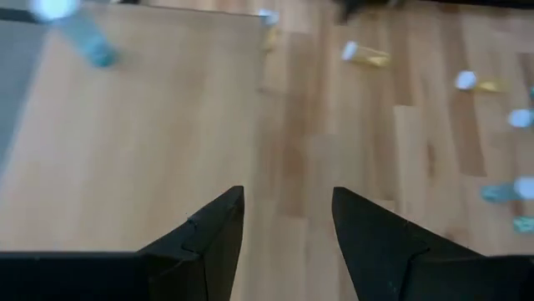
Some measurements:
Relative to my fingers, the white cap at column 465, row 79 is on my right.
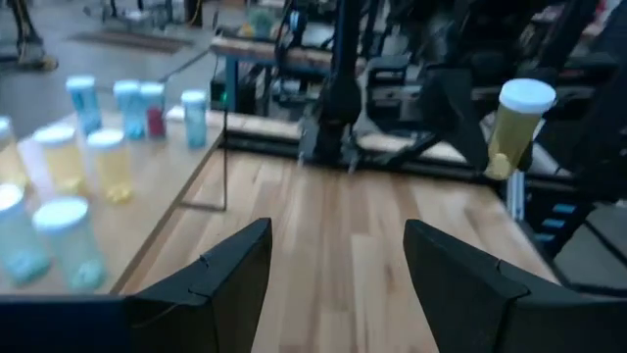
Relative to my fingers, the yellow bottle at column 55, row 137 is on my left.
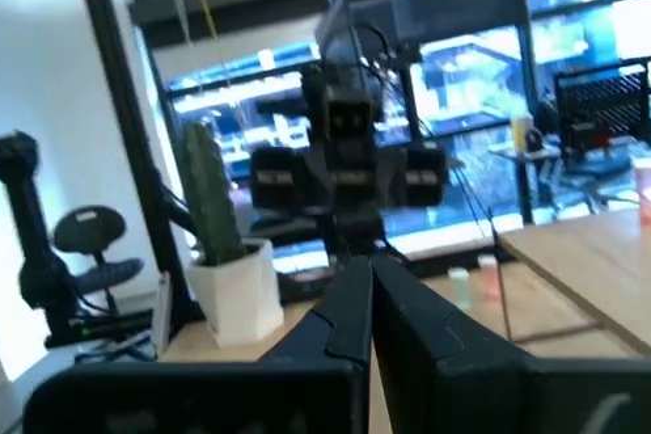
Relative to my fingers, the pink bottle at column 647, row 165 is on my right.
